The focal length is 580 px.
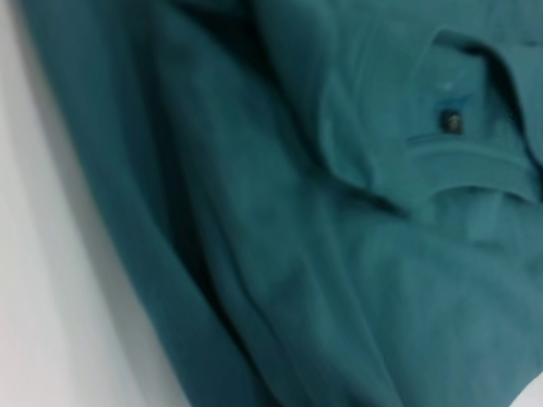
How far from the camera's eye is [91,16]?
0.193 meters

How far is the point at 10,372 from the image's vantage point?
170 millimetres

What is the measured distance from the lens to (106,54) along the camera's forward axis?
0.641 ft

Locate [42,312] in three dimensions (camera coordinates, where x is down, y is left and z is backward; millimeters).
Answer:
(34, 71, -179)

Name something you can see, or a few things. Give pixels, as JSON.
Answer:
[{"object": "shirt", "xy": [291, 269]}]

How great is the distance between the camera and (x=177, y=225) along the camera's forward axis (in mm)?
211

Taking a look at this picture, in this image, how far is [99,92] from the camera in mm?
194

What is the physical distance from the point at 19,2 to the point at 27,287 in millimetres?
91

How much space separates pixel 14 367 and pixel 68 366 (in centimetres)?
1.7

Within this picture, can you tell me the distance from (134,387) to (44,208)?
6.7 centimetres

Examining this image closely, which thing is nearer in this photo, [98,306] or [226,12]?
[98,306]

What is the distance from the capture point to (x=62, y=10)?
18.8cm

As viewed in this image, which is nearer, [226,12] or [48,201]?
[48,201]

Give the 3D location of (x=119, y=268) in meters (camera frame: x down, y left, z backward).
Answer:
(0.022, 0.052, -0.198)

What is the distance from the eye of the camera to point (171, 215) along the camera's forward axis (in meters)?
0.209

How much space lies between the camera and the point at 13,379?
6.70 inches
